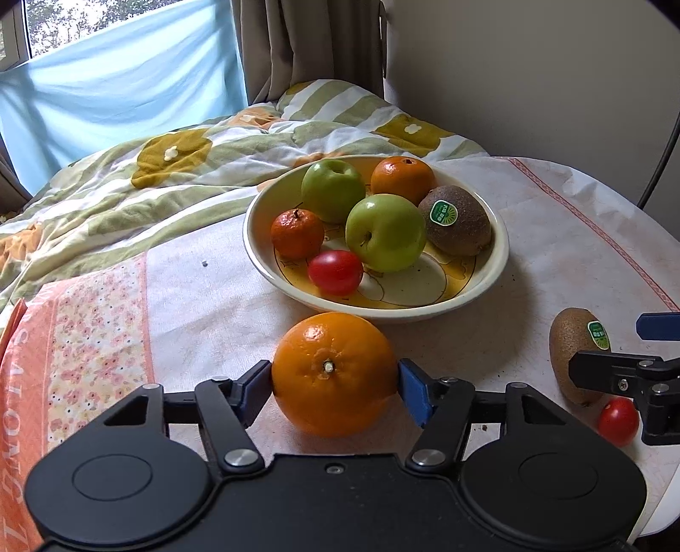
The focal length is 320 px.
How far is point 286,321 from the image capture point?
0.674ft

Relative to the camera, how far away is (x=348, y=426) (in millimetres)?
127

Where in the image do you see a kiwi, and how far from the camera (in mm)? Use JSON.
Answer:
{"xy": [457, 221], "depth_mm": 208}

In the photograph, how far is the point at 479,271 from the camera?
21.2cm

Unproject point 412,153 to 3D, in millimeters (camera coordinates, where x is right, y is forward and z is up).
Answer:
(199, 740, 364)

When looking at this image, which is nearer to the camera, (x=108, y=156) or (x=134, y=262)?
(x=134, y=262)

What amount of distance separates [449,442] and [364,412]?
0.207 ft

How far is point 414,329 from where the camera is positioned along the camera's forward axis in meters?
0.198

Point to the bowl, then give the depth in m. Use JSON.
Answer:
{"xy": [497, 263], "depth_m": 0.188}

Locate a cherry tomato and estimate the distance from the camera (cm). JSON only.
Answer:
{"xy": [335, 271], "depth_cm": 19.5}

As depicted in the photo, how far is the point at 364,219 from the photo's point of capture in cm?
19.3

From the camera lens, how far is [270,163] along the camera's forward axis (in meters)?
0.695

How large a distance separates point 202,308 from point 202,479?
18.0 cm

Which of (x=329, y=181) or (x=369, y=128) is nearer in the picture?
(x=329, y=181)

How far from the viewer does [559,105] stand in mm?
583

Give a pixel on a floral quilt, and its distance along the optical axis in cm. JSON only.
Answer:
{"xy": [169, 169], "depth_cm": 71.6}

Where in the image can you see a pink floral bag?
(63,361)

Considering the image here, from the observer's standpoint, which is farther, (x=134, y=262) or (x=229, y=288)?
(x=134, y=262)

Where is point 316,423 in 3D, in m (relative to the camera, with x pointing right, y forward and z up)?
(-0.008, 0.126, -0.055)

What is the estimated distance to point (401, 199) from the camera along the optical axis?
202mm

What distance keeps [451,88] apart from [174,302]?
114.6 cm

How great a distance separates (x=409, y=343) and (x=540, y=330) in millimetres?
101

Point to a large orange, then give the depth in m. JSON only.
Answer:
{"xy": [334, 374], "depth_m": 0.123}
